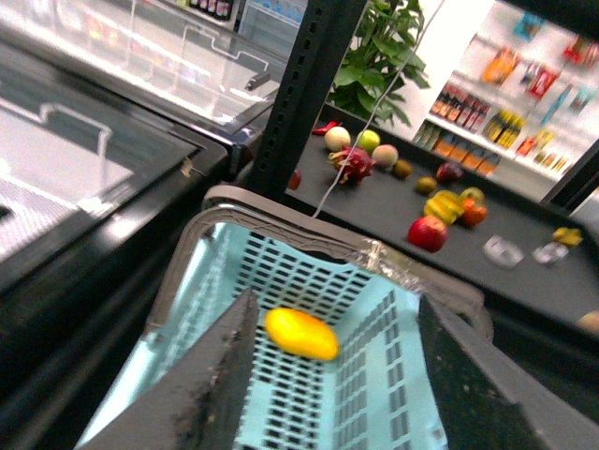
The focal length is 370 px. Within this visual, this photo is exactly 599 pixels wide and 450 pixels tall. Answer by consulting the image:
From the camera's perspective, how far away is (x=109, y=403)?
0.262 meters

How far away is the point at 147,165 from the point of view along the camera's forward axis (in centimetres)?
56.5

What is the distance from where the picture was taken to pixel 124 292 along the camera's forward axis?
0.476 m

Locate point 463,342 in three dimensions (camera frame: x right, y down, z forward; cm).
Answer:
(3.4, 2.3, 7.6)

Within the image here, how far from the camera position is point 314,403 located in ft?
1.735

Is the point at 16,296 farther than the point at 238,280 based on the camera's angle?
No

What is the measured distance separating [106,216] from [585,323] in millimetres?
1129

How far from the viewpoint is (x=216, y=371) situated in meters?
0.069

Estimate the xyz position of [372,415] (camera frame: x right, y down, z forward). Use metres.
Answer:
(0.085, 0.215, 0.431)

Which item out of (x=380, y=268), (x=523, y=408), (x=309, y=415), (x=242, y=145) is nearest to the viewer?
(x=523, y=408)

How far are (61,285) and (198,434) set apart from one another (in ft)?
1.209

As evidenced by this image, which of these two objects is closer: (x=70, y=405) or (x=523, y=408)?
(x=523, y=408)

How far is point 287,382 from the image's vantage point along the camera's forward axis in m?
0.540

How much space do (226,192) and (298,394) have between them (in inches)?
13.70

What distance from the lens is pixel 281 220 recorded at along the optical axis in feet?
1.030

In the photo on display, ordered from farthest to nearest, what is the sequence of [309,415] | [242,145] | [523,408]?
[242,145] > [309,415] > [523,408]

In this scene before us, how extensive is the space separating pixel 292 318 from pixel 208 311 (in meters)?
0.127

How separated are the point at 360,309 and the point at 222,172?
34.8 cm

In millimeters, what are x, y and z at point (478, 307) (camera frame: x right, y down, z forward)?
(160, 69, 330)

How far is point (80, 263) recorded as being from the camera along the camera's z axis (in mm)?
388

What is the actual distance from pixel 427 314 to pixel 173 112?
0.725 metres

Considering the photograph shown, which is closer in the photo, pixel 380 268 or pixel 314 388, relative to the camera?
pixel 380 268

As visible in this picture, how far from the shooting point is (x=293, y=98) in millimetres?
631
